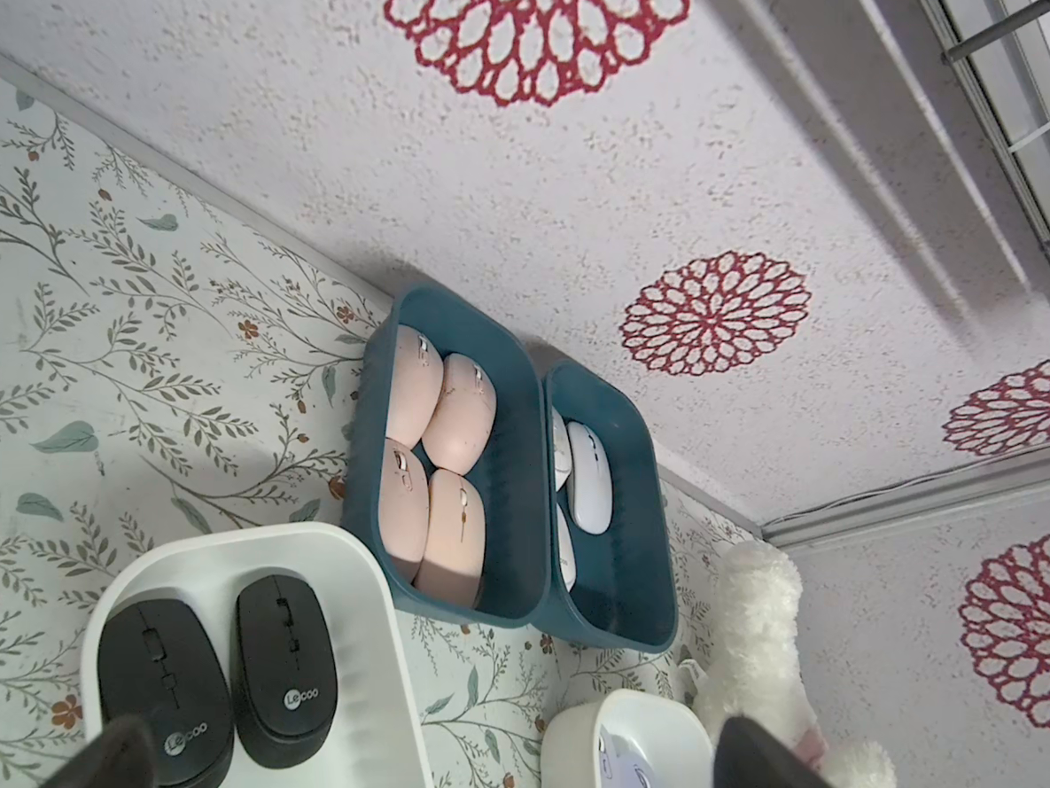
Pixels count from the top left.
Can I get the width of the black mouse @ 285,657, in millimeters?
~57 mm
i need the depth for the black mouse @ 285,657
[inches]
~13 in
